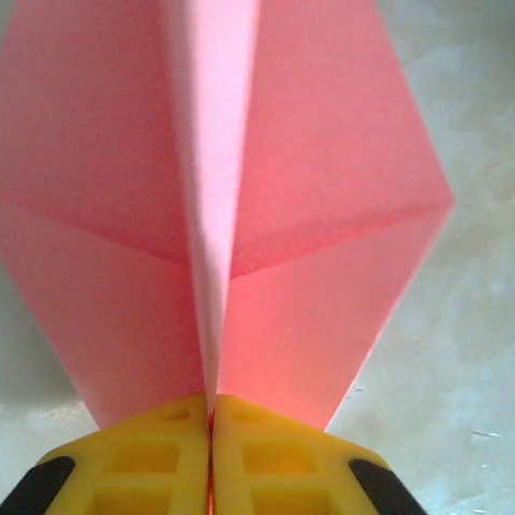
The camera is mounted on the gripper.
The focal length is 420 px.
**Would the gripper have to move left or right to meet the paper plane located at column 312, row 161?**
Right.

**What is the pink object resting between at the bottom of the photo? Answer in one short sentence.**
The pink object is between the two yellow gripper fingers.

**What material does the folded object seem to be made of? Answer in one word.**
Paper

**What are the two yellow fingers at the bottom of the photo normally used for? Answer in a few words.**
Gripping and holding objects

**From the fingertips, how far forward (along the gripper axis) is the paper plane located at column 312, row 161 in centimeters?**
4.3 centimetres.

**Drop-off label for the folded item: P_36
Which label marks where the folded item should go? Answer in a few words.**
P_36

